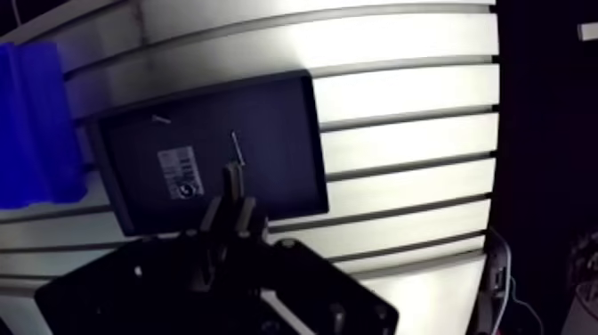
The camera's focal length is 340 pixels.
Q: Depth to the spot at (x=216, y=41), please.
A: 27.1 cm
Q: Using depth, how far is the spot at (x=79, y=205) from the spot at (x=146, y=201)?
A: 9.9 cm
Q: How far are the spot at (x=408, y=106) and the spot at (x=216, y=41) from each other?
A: 18.2 cm
